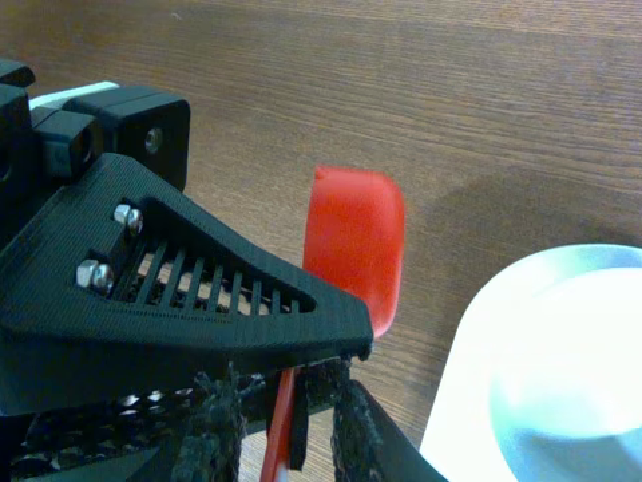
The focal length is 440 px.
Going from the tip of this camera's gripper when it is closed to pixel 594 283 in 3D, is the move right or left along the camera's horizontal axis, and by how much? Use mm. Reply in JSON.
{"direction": "right", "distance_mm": 135}

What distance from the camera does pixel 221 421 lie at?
0.242 feet

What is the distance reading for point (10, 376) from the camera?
0.064 meters

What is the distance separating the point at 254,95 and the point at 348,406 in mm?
354

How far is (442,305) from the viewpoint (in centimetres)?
29.9

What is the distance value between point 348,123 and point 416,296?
0.149 metres

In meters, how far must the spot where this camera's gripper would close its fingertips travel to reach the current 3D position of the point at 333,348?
0.014

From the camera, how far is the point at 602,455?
0.222 m

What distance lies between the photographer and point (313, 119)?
1.198 feet

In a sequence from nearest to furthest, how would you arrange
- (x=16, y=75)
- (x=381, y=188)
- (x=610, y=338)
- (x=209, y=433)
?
(x=209, y=433) → (x=16, y=75) → (x=381, y=188) → (x=610, y=338)

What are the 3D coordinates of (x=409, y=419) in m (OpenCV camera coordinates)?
(0.058, 0.117, 0.288)

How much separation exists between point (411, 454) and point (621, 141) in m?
0.308

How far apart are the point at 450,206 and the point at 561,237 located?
0.072 meters

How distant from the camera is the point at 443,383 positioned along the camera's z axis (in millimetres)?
268

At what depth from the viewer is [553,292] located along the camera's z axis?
21.1 cm

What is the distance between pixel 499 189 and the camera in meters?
0.307

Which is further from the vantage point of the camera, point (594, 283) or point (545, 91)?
point (545, 91)

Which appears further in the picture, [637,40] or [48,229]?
[637,40]

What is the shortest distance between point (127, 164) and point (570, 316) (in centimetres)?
23.1

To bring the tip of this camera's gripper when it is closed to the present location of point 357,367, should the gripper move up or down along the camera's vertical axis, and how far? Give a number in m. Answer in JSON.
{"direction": "down", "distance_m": 0.054}

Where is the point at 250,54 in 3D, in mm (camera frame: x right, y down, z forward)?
(-66, -175, 403)

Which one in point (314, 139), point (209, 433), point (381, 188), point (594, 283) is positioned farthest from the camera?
point (314, 139)

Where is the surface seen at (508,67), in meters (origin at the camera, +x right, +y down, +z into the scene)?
(0.138, -0.128, 0.326)

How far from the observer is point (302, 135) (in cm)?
36.4

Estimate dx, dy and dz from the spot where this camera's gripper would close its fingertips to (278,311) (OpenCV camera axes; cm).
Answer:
(-0.4, -1.8, 0.9)

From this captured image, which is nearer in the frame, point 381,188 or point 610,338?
point 381,188

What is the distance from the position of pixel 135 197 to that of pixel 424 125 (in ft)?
0.901
